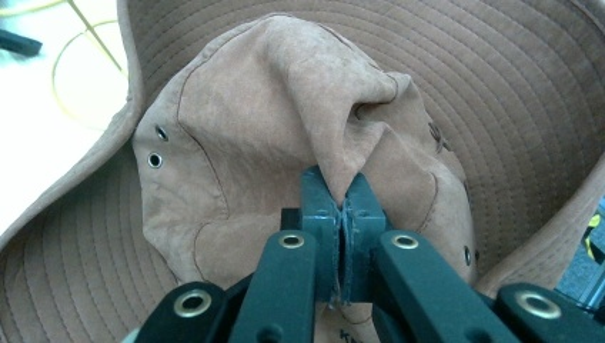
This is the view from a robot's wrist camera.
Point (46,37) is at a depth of 407mm.
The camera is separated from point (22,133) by 366mm.
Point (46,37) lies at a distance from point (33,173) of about 189mm.
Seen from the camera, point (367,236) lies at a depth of 79mm.
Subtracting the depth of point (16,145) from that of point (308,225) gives -281mm.
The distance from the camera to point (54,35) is 412mm.
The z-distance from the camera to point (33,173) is 353mm.
